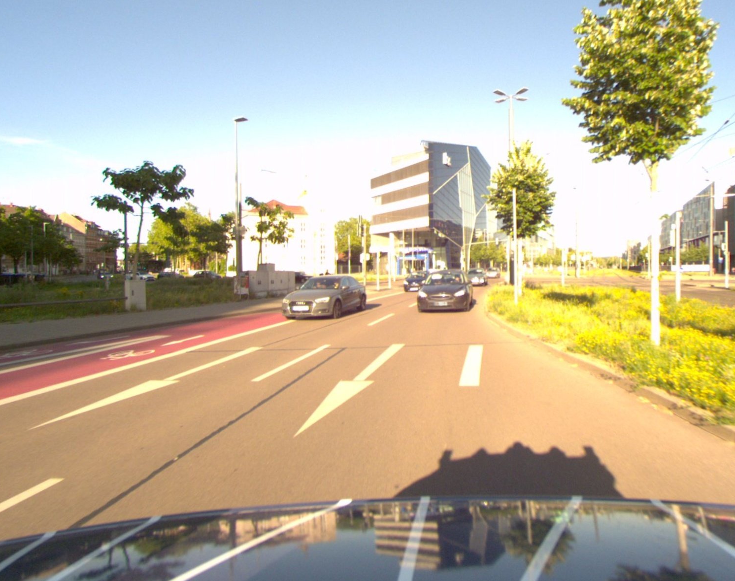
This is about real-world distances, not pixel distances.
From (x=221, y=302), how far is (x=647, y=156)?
61.4 feet

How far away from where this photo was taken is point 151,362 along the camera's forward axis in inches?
375

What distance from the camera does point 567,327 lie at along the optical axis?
976 centimetres

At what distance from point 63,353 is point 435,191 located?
215ft

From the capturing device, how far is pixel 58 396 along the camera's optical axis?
7.21 m

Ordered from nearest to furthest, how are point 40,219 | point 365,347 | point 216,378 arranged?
1. point 216,378
2. point 365,347
3. point 40,219

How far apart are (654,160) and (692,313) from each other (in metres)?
7.95

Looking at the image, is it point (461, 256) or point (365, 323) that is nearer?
point (365, 323)

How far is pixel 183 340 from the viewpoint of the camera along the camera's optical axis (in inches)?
480

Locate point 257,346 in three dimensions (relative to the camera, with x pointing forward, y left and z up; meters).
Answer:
(10.73, 2.39, -1.26)

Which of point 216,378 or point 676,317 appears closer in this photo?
point 216,378

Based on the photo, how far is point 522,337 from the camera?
933 cm

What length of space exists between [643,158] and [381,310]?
41.0 ft

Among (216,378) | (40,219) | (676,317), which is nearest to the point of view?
(216,378)

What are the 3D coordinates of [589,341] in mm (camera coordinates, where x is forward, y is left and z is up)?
(7434, -3918, -901)

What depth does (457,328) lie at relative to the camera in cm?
1193

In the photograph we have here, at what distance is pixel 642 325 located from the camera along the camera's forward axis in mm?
10878

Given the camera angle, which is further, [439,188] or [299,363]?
[439,188]

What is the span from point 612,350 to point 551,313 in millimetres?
5870

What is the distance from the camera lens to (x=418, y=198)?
249 feet

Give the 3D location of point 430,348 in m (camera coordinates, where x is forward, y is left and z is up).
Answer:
(9.26, -1.37, -1.19)

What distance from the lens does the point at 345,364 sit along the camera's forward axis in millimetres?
8243

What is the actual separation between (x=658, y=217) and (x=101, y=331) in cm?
1411
